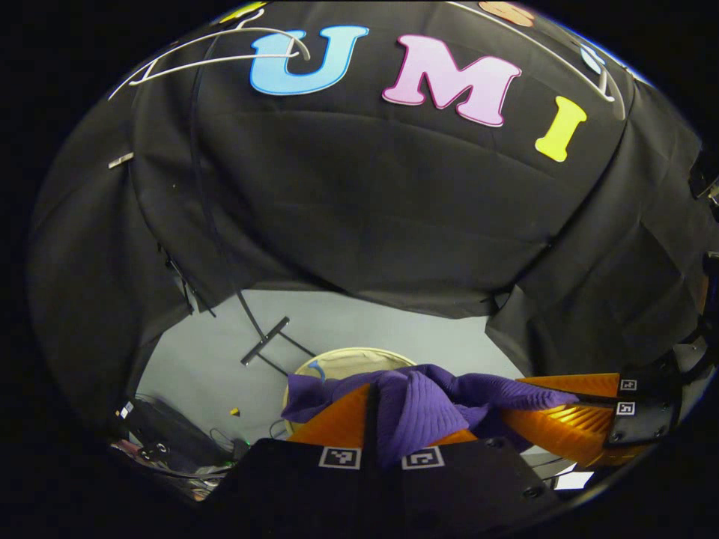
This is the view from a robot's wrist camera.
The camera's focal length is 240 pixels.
The scene depth at the point at (x=218, y=279) is 102.0 centimeters.
Between the point at (x=386, y=218) and the point at (x=524, y=120), the lens is nearest to the point at (x=524, y=120).
The real-world distance between the point at (x=386, y=218) and the hamper at (x=352, y=358) is approximately 50.9 centimeters.
Of the point at (x=544, y=401) and the point at (x=526, y=117), the one farther from the camera is the point at (x=526, y=117).
The hamper at (x=352, y=358) lies at roughly 56.9 centimeters from the camera.
The distance from the camera to the point at (x=484, y=191) comes out to 61.7 centimeters.
The point at (x=484, y=191) and the point at (x=526, y=117) sit about 30.3 centimeters from each other.
From the point at (x=544, y=401) to the point at (x=218, y=279) it is 122.5 centimeters.
